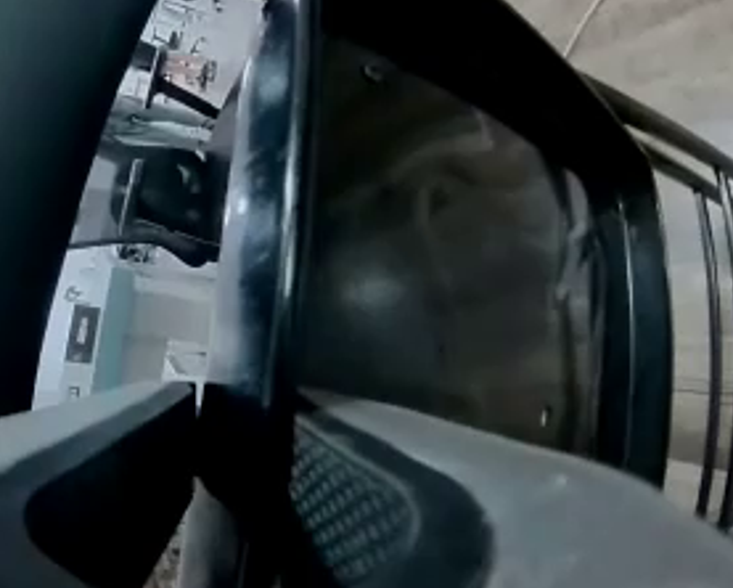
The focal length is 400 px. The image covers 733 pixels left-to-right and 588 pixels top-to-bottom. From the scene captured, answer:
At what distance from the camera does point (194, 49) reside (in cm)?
383.9

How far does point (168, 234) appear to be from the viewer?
0.914 metres

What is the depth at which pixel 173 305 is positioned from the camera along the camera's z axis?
381 mm

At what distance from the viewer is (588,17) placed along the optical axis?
2.307 feet

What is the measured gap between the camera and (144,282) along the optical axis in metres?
0.356

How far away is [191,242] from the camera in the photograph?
1018 millimetres
